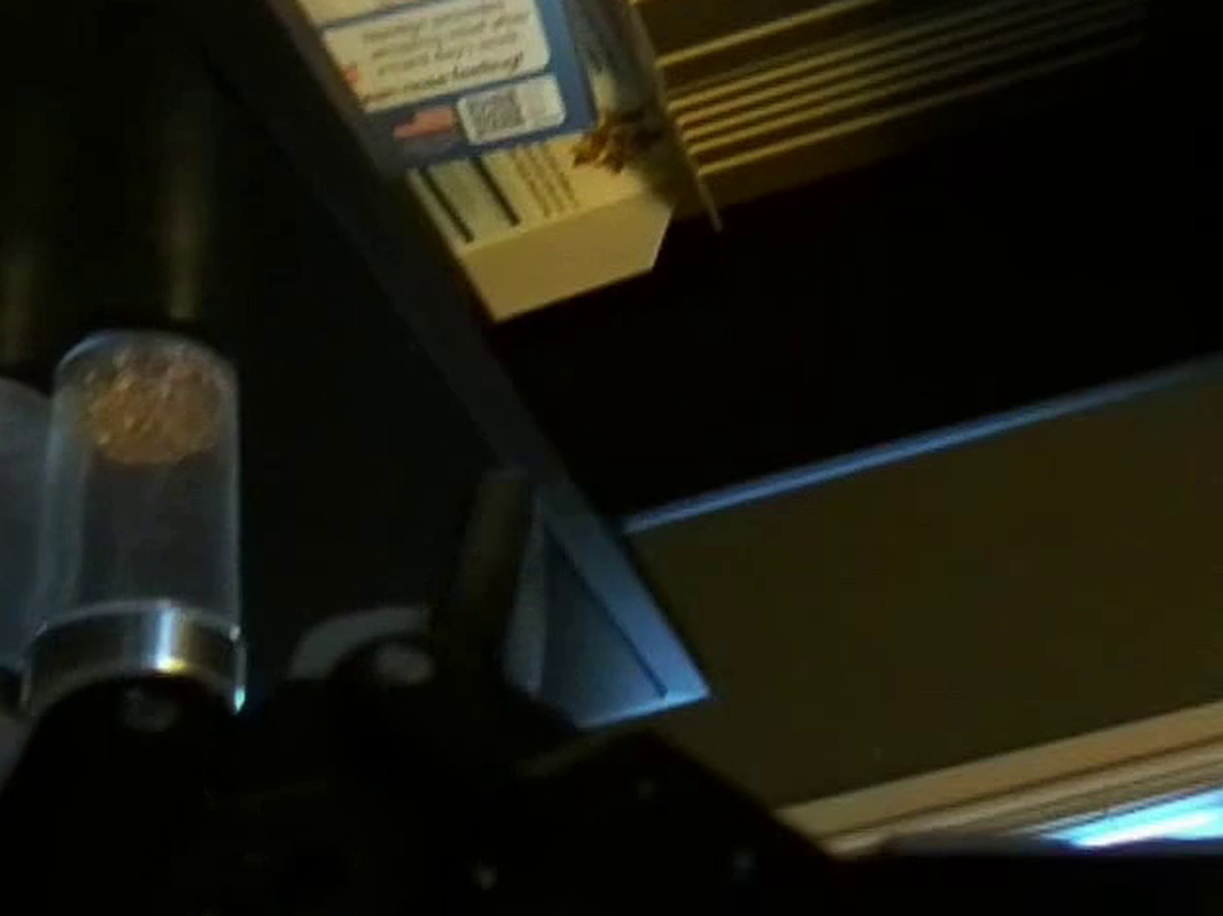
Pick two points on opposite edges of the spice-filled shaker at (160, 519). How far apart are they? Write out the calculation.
True size ≈ 4.1 cm
Edges: (49, 519), (239, 519)
Size in the image = 239 - 49 = 190 px
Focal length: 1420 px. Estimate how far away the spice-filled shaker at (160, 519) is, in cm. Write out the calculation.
Distance = focal length * true size / size in the image = 1420 * 4.1 / 190 = 30.6 cm
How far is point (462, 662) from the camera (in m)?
0.117
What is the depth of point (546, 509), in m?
0.437
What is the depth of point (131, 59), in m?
0.278
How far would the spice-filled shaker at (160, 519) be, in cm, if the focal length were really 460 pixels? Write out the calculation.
Distance = focal length * true size / size in the image = 460 * 4.1 / 190 = 9.9 cm
